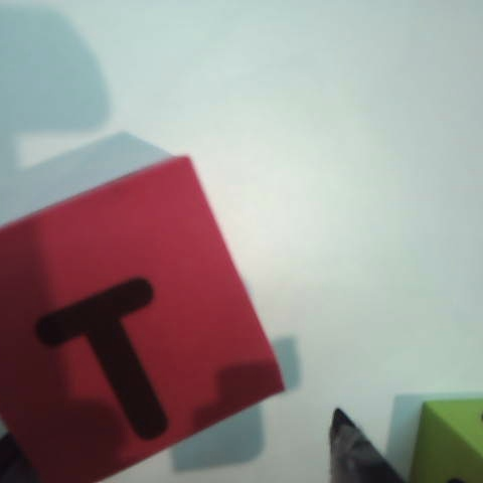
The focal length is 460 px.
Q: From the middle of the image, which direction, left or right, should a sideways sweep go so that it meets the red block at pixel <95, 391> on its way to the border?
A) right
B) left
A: B
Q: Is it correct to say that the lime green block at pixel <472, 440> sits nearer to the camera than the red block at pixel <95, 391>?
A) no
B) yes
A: A
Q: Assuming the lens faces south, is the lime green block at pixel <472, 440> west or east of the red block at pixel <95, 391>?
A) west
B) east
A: A
